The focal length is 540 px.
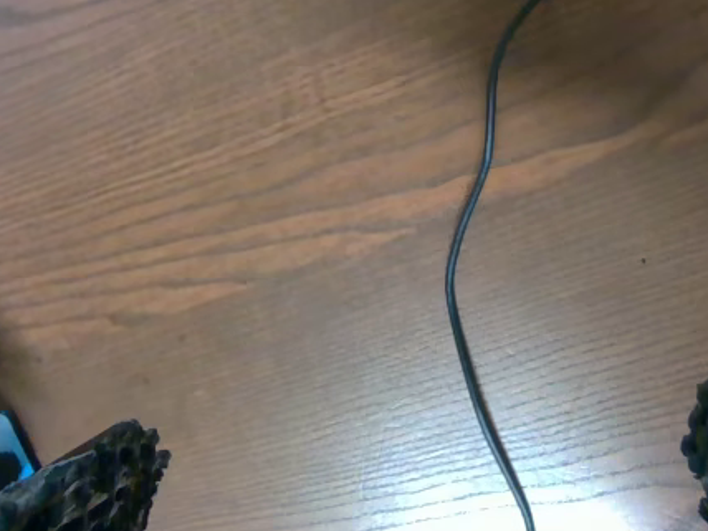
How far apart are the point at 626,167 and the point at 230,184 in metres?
0.229

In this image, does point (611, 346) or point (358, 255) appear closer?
point (611, 346)

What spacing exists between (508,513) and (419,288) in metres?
0.133

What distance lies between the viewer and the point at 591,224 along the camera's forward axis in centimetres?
27.7

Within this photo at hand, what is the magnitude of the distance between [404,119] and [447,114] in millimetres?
25

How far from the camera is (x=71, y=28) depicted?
1.222 feet

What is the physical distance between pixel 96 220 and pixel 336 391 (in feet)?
0.639

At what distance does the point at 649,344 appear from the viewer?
26.9 cm

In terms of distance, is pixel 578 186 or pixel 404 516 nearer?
pixel 578 186

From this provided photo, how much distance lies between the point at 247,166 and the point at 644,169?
0.228 metres

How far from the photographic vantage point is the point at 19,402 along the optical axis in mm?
383

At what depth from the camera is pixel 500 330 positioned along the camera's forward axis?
291 millimetres

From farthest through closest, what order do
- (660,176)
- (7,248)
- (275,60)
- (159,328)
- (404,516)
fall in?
(7,248), (159,328), (275,60), (404,516), (660,176)

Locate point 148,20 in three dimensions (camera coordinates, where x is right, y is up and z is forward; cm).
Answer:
(-13.3, 15.9, 35.6)

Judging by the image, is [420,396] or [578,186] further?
[420,396]

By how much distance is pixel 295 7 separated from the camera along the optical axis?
32.6cm

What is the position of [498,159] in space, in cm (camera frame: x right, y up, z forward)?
(8.1, 5.9, 29.1)

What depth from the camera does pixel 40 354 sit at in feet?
1.241

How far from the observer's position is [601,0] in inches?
10.84

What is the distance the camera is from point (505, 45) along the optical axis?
29.0cm

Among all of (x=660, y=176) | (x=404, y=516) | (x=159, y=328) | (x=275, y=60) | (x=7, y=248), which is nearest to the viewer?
(x=660, y=176)

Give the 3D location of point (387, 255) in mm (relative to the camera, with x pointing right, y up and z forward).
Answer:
(20, 6, 309)

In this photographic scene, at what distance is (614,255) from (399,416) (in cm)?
14.8
